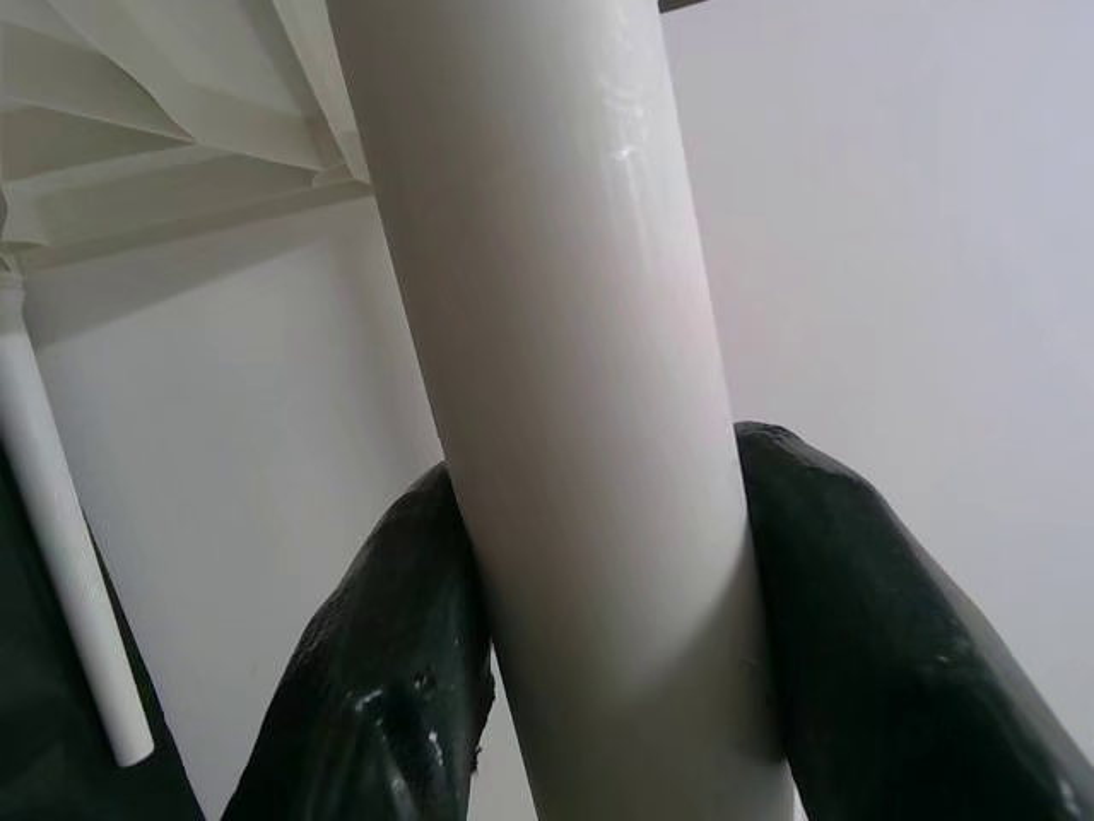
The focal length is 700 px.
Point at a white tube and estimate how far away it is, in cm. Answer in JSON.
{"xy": [518, 124], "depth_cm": 6.0}
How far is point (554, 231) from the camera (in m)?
0.062
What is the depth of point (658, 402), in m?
0.066
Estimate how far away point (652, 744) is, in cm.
6.9
